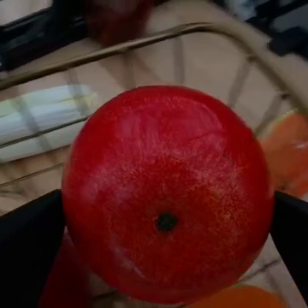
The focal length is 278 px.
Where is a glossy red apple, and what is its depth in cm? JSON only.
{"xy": [165, 192], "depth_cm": 7.8}
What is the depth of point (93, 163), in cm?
8.2
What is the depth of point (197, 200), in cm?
7.8
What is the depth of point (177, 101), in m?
0.085
